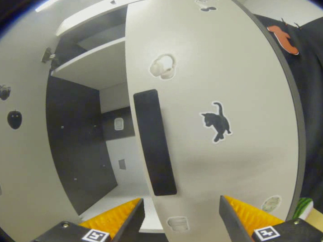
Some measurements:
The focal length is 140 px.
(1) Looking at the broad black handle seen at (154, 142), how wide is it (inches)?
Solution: It's about 1.2 inches across.
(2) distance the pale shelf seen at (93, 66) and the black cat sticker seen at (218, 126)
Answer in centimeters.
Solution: That's roughly 36.3 centimeters.
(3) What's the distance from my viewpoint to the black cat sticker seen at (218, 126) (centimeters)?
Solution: The black cat sticker seen at (218, 126) sits about 19.3 centimeters away.
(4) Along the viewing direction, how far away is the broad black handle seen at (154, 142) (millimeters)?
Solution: Somewhere near 168 millimeters.
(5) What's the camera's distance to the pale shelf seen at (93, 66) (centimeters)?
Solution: 29.1 centimeters or so.
